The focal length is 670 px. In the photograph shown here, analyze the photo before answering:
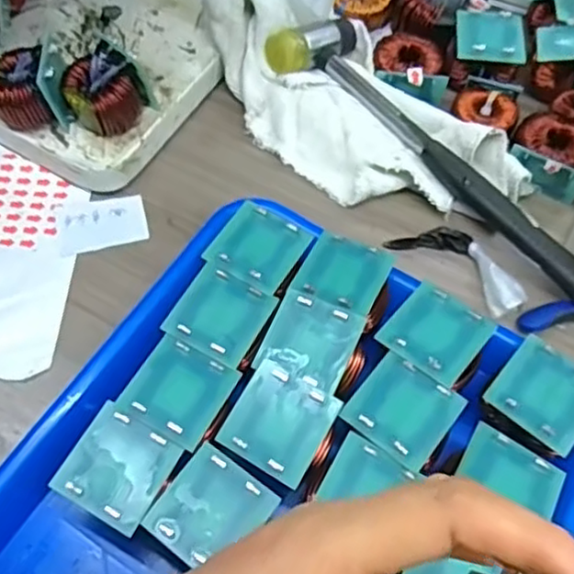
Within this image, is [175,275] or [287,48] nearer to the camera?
[175,275]

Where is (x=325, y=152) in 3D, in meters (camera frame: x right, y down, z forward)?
(0.026, -0.091, 0.451)

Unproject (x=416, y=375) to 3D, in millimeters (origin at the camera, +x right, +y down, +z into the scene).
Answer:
(64, 44, 337)

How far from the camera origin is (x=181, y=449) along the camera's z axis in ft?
1.034

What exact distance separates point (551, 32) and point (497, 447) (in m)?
0.298

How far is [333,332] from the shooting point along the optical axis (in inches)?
13.47

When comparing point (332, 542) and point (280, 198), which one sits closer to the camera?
point (332, 542)

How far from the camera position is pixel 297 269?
14.36 inches

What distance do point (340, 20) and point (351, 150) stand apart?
115 millimetres

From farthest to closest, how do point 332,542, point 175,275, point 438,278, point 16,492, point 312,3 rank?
point 312,3, point 438,278, point 175,275, point 16,492, point 332,542

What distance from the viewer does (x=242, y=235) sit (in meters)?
0.370

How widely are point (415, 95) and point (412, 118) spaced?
0.034 metres

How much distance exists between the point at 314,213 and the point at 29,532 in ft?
0.820

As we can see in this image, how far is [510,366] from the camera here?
1.129 feet

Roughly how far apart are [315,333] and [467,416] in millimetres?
84

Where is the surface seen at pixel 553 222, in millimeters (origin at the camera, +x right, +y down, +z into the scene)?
(174, -42, 447)

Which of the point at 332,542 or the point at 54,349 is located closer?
the point at 332,542

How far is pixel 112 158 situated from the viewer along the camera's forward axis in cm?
41.8

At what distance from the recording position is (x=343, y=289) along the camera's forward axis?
357 millimetres

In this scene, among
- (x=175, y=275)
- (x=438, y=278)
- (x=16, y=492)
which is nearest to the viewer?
(x=16, y=492)

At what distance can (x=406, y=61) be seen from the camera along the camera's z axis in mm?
479

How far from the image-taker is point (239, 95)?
1.545 ft

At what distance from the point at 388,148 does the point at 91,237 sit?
20.3 centimetres
